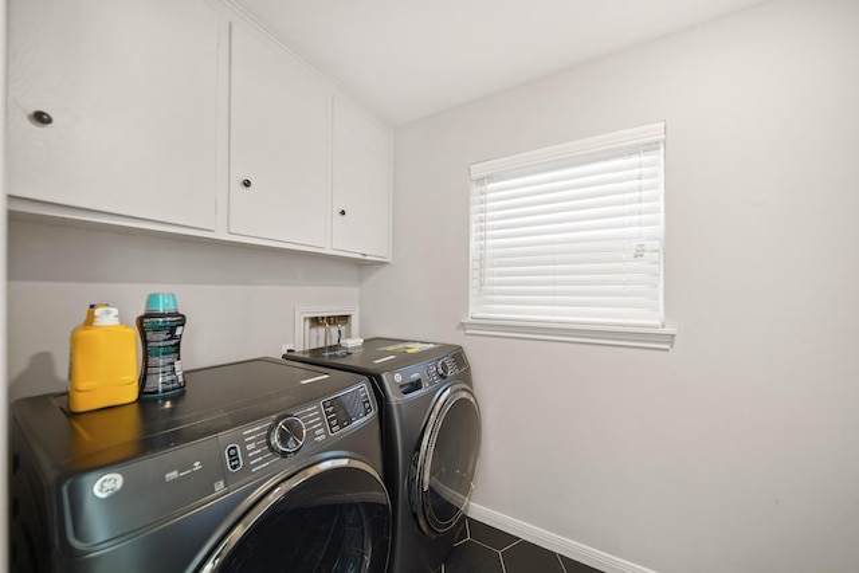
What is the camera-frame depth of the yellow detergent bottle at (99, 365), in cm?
79.3
